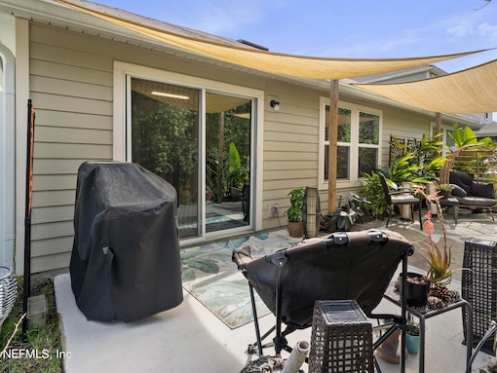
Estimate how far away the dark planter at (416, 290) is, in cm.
172.3
